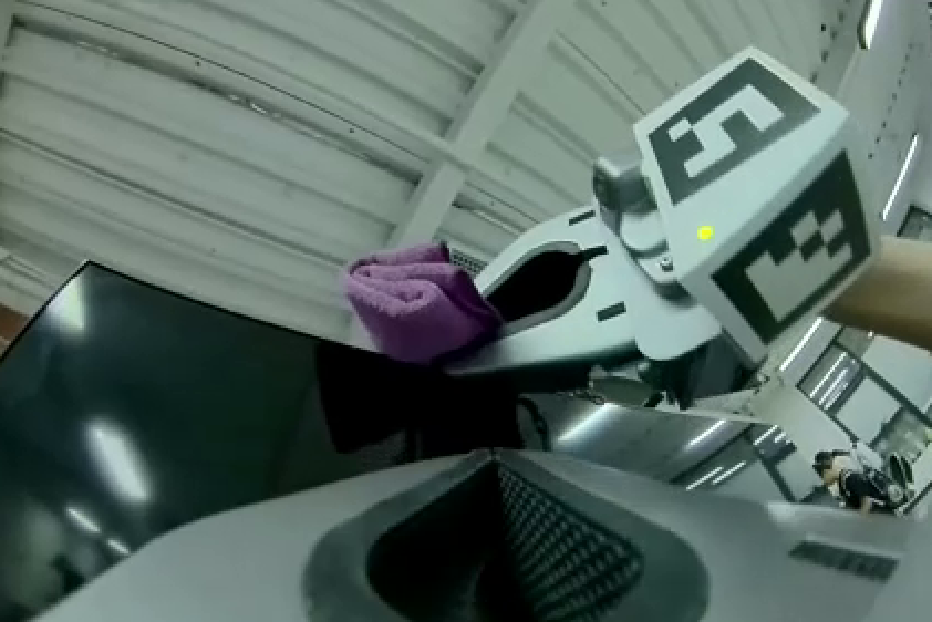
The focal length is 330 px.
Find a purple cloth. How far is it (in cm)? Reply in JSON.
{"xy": [419, 304], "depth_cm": 12.7}
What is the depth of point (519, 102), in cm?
123.1
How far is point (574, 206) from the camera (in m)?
1.558
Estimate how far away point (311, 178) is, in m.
1.149
